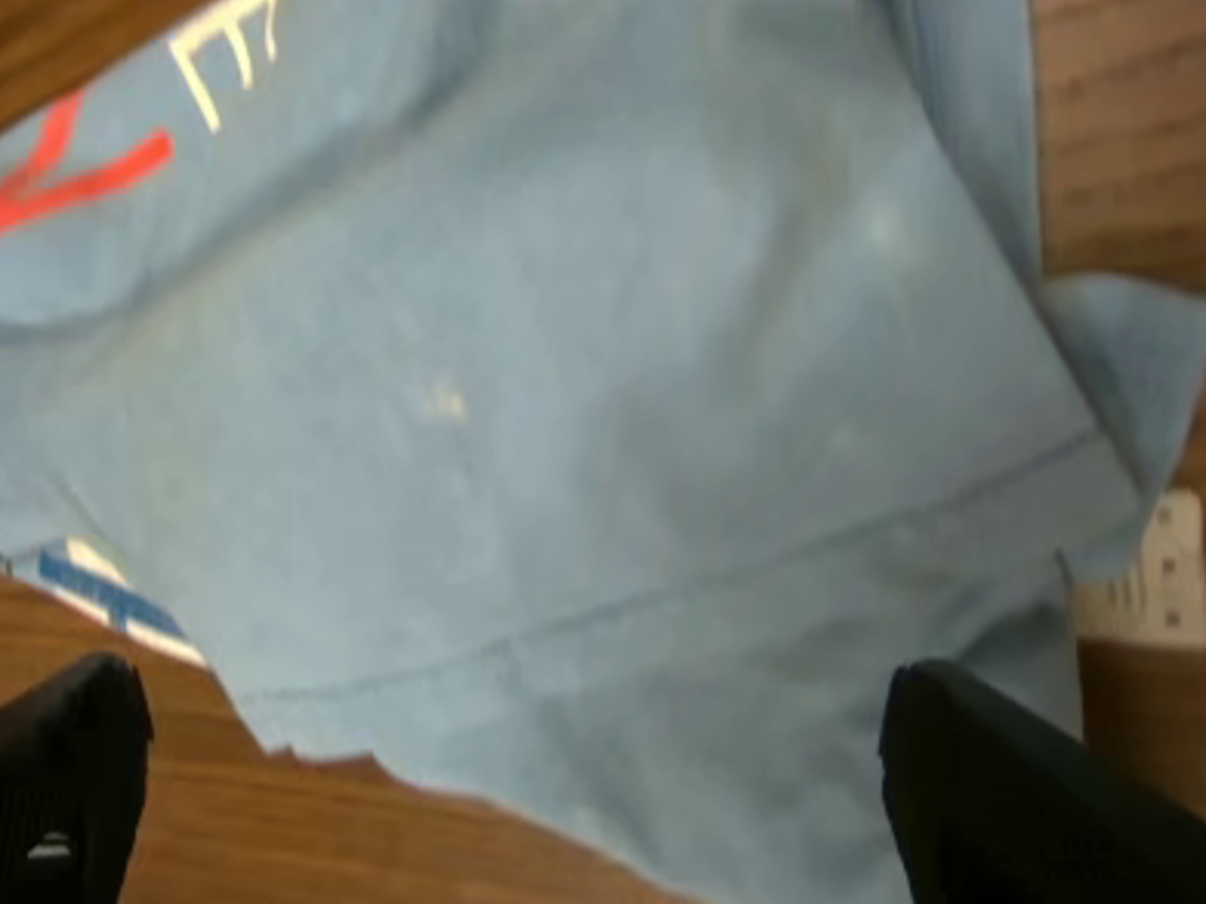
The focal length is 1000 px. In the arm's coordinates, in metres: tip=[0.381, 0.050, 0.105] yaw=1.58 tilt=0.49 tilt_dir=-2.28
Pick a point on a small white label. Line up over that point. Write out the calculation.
Small white label: pixel (1148, 609)
Where the gripper would land: (711, 479)
Error right in the image ≈ 0.074 m
Error up in the image ≈ -0.020 m
Image right, in the arm's axes = (cos(yaw), sin(yaw)) = (cos(1.58), sin(1.58)) = (-0.009, 1.000)
Image up, in the arm's axes = (-sin(yaw), cos(yaw)) = (-1.000, -0.009)
Move = error right × image right + error up × image up = 0.074 × (-0.009, 1.000) + (-0.020) × (-1.000, -0.009) = (0.019, 0.074) m
New position = tip + move = (0.381, 0.050) + (0.019, 0.074) = (0.400, 0.124) m
Length of the move = √(0.019² + 0.074²) = 0.076 m
Already lined up (within 0.02 m)? 0.076 ≥ 0.02, so no
